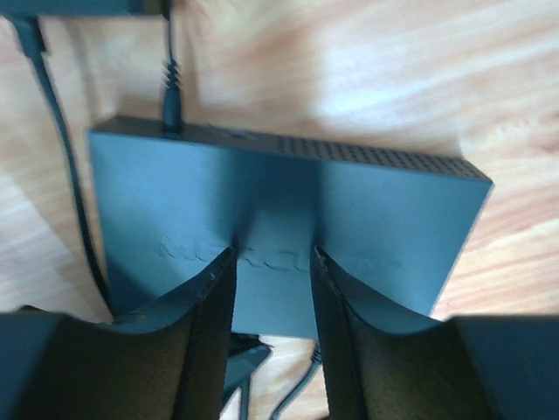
1. is the camera less than 4 inches away from the slim barrel connector @ (170, 109)
No.
2. Is it point (433, 111) or point (500, 234) that's closer to the camera?
Point (433, 111).
3. What's the range from the camera to point (179, 121)? Measure in inches. No need to be exact.
5 inches.
